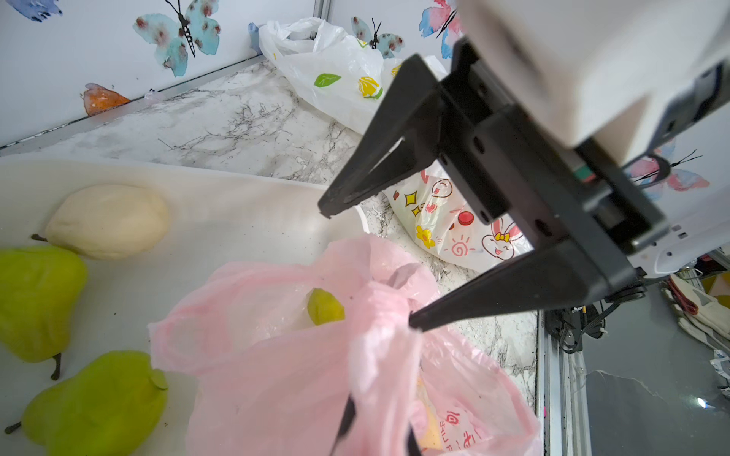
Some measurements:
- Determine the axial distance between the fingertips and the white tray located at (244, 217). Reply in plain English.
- Close to 24.8 cm.
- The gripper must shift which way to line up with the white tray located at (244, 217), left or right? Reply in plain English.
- Pretty sure it's left.
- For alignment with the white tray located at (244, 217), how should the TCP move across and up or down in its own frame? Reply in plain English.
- Move 16.4 cm to the left and 4.8 cm down.
